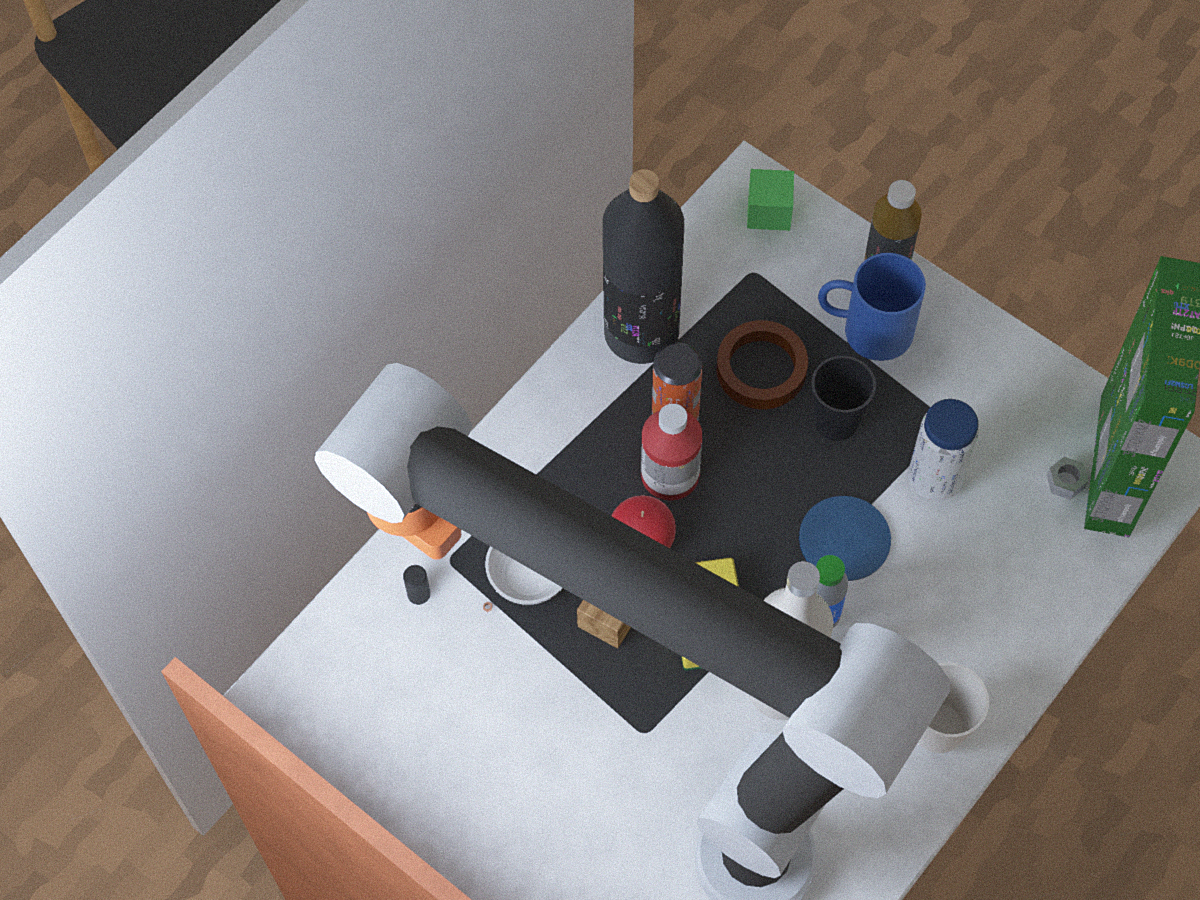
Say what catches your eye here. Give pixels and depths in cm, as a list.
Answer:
- bottle (895, 222): 242.0 cm

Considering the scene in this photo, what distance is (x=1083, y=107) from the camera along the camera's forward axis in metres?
3.60

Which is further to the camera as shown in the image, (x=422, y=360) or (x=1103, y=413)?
(x=422, y=360)

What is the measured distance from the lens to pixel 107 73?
121.43 inches

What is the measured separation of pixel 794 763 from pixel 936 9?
2205 mm

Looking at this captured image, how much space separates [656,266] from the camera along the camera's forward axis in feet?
7.49

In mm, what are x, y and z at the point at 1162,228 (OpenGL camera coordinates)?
(918, 362, -3492)

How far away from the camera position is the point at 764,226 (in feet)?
8.35

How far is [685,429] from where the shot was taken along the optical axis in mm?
2294

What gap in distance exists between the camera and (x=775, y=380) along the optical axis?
8.069 ft

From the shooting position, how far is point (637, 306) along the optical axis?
235.4cm

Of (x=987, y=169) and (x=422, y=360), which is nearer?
(x=422, y=360)

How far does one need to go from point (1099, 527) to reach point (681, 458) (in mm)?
473

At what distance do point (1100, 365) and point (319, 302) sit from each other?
1.50m

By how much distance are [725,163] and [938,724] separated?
0.75 metres

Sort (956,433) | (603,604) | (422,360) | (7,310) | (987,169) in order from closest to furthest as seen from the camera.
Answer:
(603,604), (7,310), (956,433), (422,360), (987,169)

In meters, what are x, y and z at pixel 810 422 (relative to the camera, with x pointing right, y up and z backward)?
(0.240, 0.031, -2.435)

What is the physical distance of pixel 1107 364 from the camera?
11.089 ft
